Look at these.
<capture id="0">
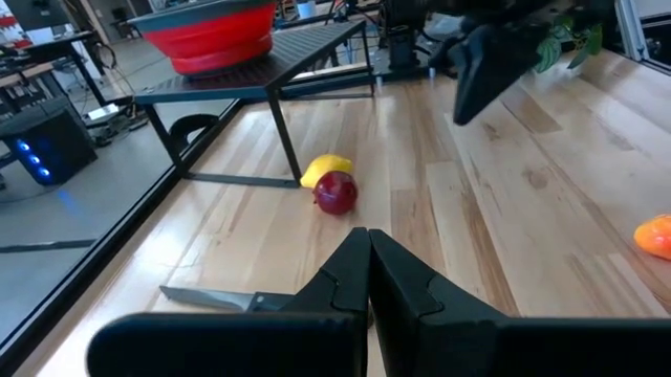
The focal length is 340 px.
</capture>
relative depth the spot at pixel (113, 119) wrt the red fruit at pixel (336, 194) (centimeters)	322.0
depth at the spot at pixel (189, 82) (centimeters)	44.3
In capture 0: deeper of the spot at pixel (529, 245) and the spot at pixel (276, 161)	spot at pixel (276, 161)
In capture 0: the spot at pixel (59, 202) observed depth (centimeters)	257.9
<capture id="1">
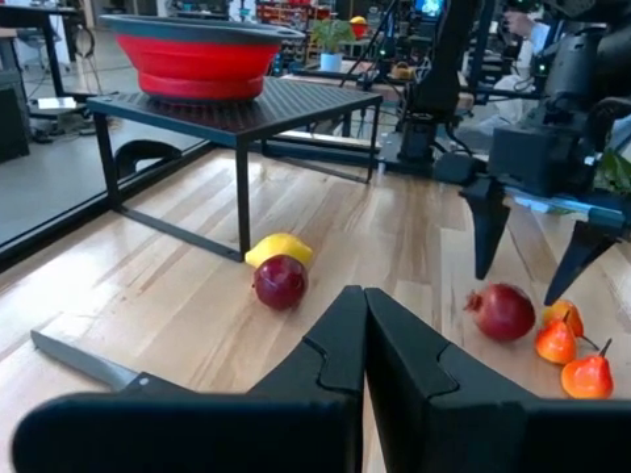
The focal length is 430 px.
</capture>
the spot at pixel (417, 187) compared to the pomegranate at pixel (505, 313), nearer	pomegranate at pixel (505, 313)
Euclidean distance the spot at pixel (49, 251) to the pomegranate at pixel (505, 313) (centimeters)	45.2
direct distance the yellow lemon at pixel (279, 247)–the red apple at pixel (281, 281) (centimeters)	5.6
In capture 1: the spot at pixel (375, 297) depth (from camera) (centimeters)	9.7
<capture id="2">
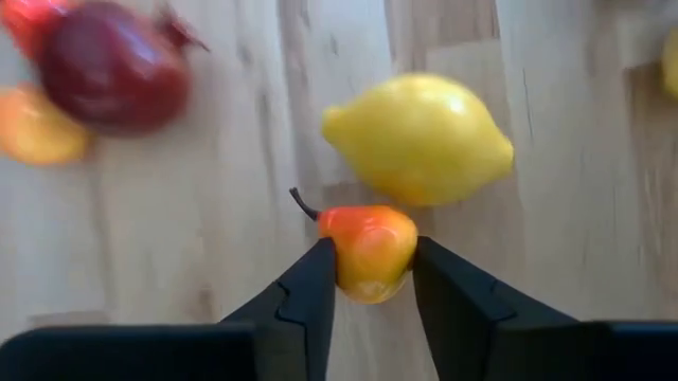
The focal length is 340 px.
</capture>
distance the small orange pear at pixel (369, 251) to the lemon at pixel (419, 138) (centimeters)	3.8
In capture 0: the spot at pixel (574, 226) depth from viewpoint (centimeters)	29.4
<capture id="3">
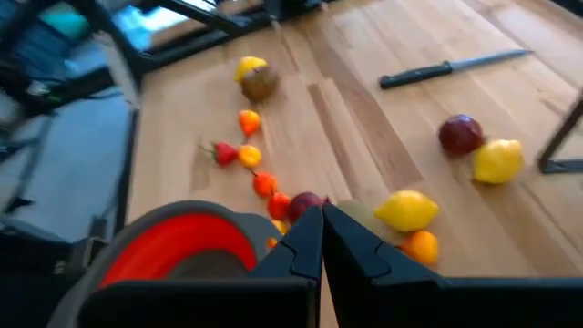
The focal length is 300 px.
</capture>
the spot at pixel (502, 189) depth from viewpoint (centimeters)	32.6
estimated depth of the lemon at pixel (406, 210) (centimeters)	30.3
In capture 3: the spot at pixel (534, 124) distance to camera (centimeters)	35.8
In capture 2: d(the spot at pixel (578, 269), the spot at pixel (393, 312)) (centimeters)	7.7
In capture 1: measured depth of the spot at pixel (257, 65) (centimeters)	45.5
